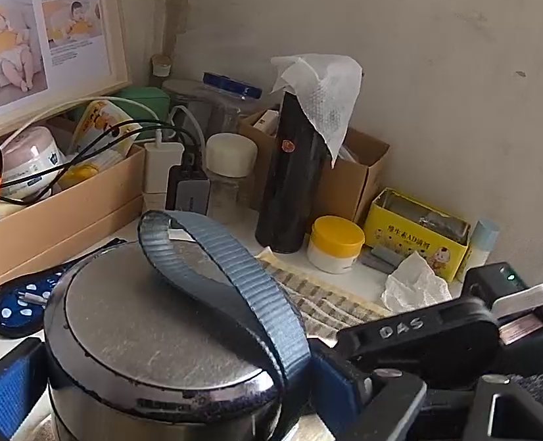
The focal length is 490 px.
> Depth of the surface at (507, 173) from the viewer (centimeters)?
Approximately 63.9 centimeters.
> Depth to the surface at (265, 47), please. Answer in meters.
Approximately 0.726 meters.
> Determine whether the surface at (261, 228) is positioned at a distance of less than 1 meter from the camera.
Yes.
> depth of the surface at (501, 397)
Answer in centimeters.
Approximately 8.5 centimeters.
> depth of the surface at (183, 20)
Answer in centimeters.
Approximately 76.6 centimeters.
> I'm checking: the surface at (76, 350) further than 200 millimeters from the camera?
No.
